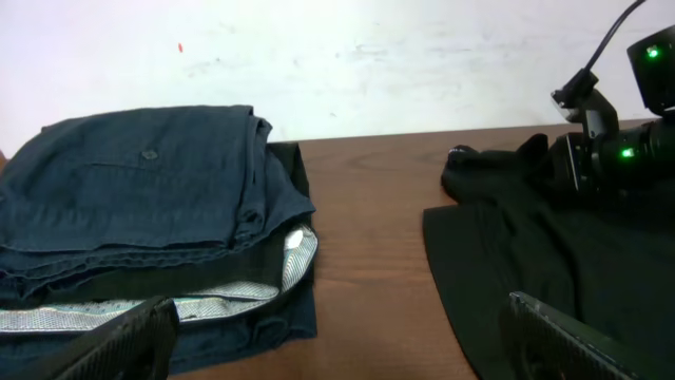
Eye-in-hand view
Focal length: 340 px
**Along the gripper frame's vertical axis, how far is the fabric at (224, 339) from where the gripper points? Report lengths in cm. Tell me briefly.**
Just 14.3 cm down.

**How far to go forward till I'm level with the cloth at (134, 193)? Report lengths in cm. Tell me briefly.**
Around 18.9 cm forward.

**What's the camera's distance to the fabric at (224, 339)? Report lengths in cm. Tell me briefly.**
Estimated at 25.9 cm.

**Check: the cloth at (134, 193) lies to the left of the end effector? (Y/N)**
Y

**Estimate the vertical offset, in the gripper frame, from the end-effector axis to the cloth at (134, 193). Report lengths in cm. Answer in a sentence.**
It's 5.8 cm down.

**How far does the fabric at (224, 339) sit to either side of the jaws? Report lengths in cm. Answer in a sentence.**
It comes to 8.8 cm left.

